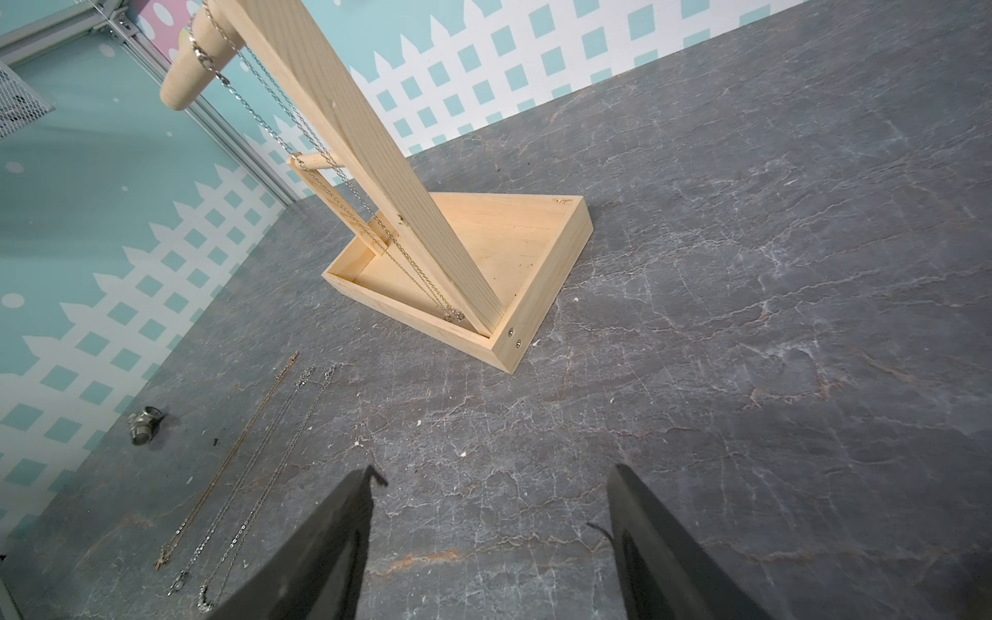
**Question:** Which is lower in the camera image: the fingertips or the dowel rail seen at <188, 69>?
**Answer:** The fingertips.

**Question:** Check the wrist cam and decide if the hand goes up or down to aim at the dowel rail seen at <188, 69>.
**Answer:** up

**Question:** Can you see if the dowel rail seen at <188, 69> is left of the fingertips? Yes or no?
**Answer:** Yes.

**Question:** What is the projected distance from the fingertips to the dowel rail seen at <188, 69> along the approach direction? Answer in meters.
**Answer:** 0.168

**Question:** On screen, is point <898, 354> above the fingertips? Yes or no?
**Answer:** Yes.

